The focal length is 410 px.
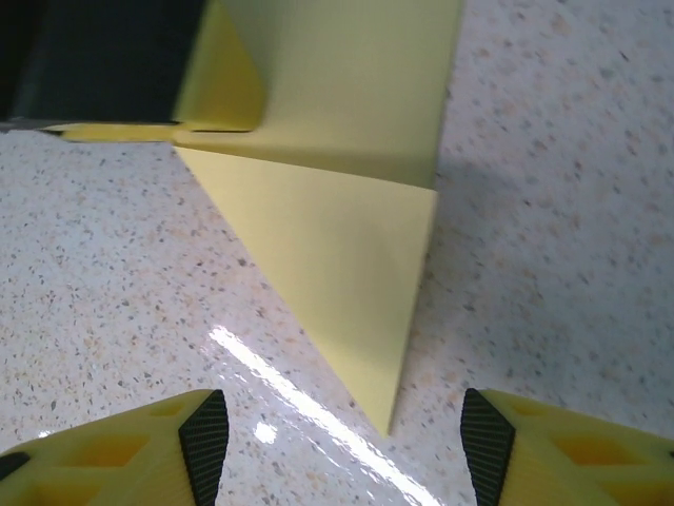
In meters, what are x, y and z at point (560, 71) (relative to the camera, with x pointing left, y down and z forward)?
(-0.079, -0.066, 0.146)

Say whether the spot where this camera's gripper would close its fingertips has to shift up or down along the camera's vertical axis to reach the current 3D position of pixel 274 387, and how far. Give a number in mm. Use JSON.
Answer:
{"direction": "down", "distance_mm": 21}

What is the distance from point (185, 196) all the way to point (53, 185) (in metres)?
0.095

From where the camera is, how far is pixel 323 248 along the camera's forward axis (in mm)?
168

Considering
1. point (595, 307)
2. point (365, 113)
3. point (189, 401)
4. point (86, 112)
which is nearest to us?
point (189, 401)

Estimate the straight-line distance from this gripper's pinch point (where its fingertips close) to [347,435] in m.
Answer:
0.078

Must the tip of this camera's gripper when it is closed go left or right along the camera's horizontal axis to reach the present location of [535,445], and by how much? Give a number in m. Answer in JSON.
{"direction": "right", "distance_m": 0.029}

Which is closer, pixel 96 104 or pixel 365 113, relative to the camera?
pixel 96 104

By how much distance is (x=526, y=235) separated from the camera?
14.6 centimetres

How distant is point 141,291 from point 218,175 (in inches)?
2.79

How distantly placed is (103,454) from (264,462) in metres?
0.117

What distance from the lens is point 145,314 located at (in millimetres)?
201

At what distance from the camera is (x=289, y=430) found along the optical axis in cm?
17.1

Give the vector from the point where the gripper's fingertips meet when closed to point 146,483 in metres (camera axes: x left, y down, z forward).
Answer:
(0.029, -0.003, -0.035)

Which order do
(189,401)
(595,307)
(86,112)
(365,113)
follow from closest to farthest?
(189,401)
(86,112)
(595,307)
(365,113)

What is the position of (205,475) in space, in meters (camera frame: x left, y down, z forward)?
(0.026, 0.043, 0.080)

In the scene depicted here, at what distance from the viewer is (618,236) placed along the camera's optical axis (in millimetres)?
136

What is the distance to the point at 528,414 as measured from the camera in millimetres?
75

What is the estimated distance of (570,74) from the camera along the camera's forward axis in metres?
0.144

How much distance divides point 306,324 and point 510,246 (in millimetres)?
85

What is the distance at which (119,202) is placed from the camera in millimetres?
213

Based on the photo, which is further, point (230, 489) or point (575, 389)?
point (230, 489)

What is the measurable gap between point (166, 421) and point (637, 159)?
0.515 ft

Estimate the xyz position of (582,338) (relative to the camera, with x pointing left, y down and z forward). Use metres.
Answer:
(-0.082, 0.027, 0.137)

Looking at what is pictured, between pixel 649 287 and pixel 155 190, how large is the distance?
0.689ft

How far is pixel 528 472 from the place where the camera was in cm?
6.2
